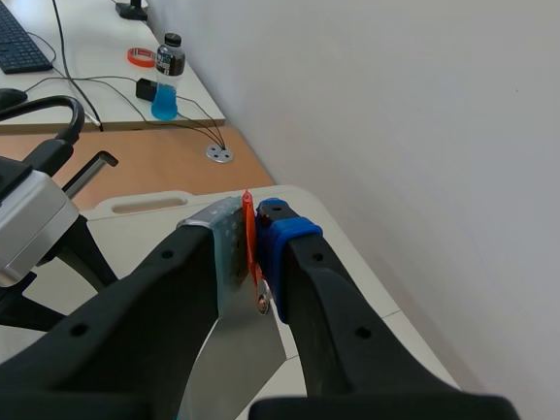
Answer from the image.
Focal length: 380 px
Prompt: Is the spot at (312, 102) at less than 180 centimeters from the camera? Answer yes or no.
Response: yes

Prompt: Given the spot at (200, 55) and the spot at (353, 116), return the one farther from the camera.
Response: spot at (200, 55)

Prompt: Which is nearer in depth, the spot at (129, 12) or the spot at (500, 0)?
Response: spot at (500, 0)

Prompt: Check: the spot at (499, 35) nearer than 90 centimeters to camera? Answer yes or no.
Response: yes

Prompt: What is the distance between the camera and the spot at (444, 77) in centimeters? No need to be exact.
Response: 57

